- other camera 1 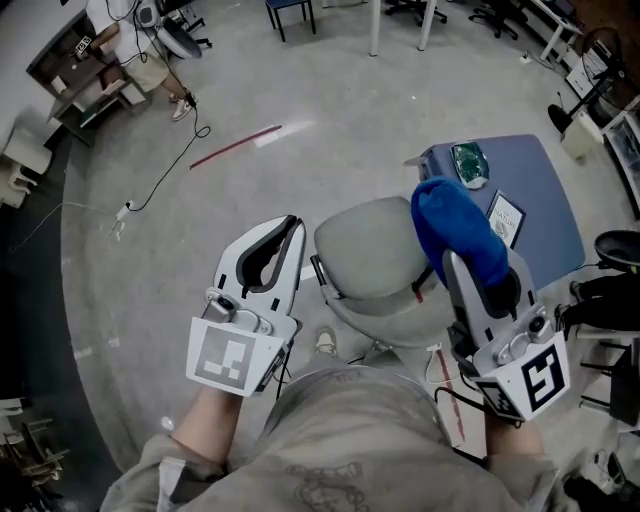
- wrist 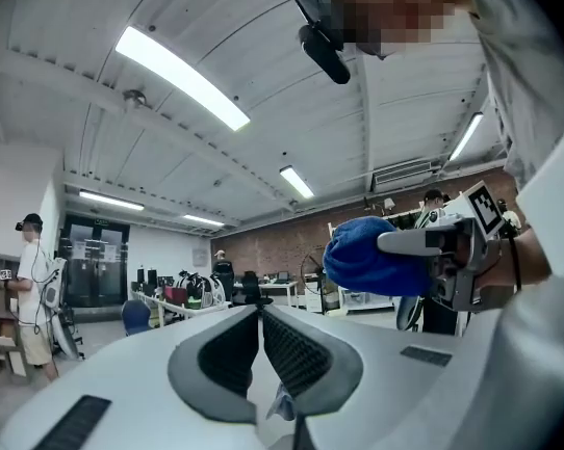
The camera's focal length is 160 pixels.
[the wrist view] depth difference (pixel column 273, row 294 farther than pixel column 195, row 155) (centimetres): 222
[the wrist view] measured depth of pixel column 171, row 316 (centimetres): 312
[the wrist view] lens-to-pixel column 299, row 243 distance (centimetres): 423
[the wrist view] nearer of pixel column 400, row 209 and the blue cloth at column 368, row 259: blue cloth at column 368, row 259
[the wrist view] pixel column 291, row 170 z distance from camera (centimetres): 219
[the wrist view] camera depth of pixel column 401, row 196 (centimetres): 327
